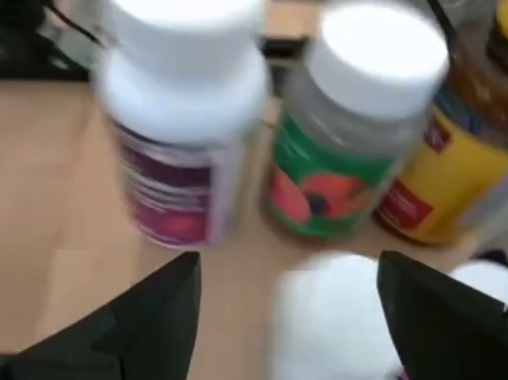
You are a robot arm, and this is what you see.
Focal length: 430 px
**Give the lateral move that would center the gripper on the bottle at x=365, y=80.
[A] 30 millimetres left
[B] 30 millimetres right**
B

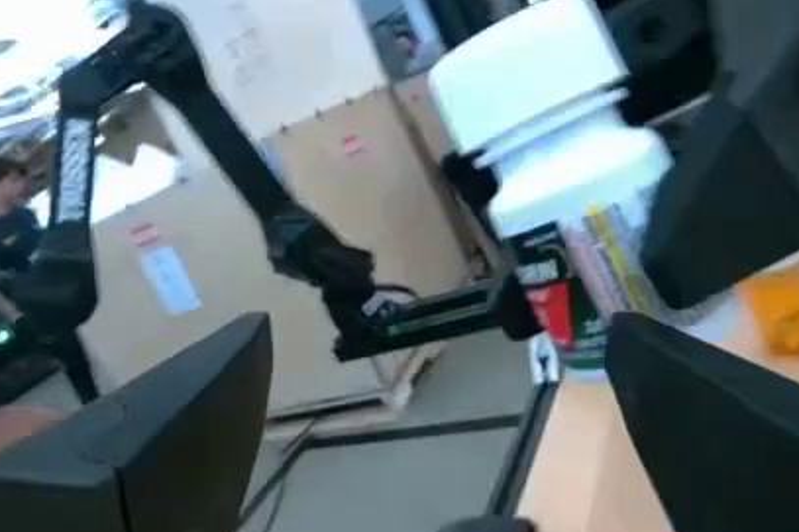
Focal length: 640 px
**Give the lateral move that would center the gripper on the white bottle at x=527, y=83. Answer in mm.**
17 millimetres right

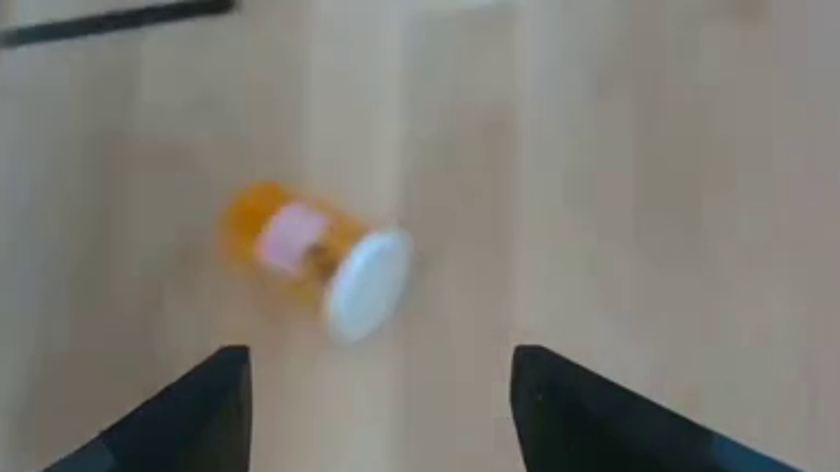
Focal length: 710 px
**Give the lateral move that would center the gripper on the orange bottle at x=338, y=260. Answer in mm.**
4 millimetres left

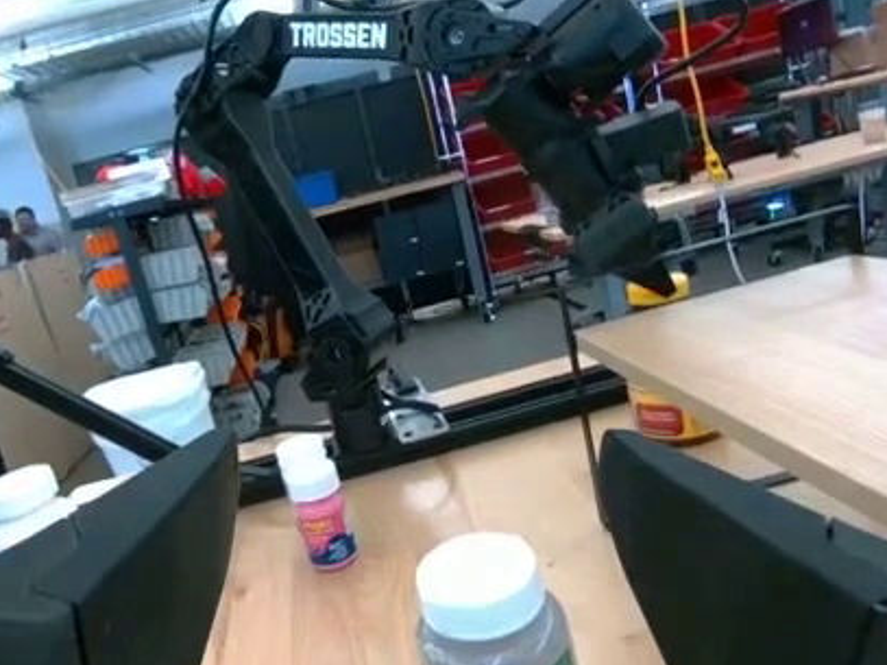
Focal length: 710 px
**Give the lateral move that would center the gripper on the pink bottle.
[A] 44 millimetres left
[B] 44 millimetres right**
A

